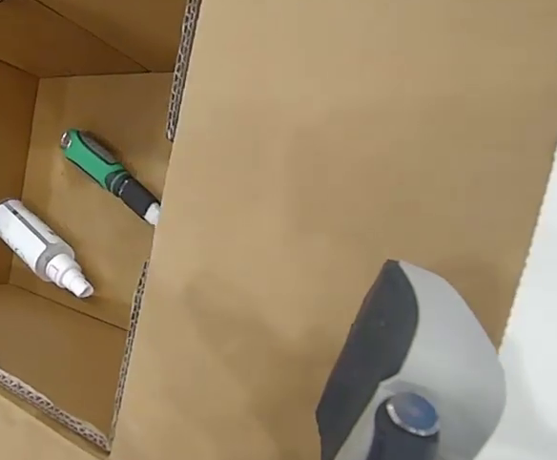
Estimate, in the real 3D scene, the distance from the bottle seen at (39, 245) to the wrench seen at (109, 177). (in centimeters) about 9 cm
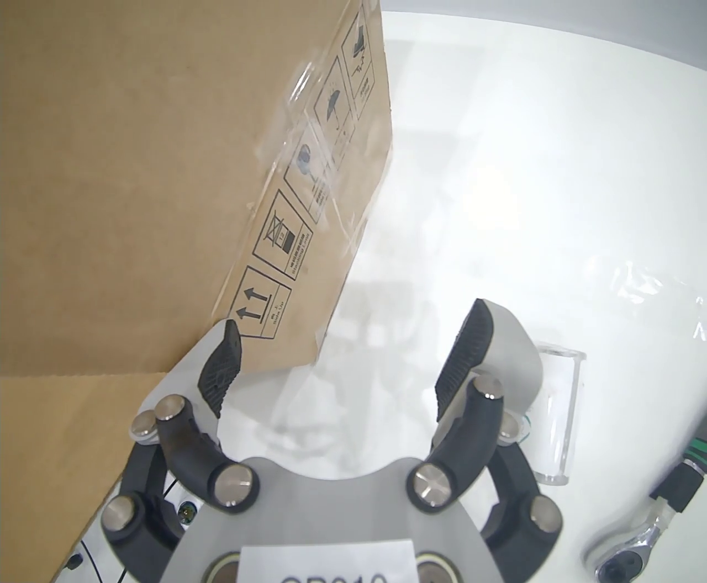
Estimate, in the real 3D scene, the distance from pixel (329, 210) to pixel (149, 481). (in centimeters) about 17 cm
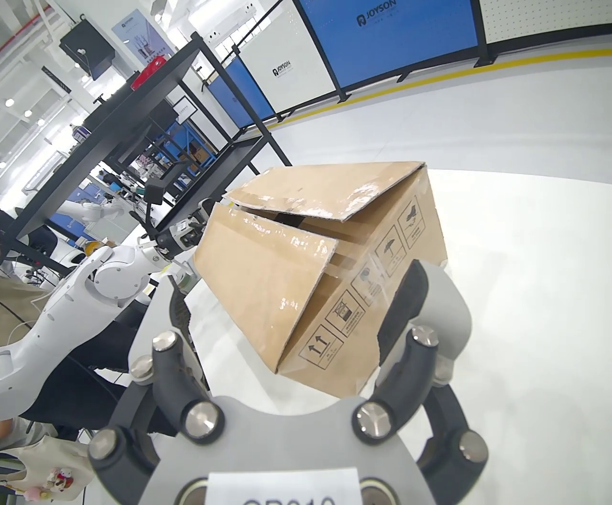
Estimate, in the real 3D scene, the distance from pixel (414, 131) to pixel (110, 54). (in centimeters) about 449 cm
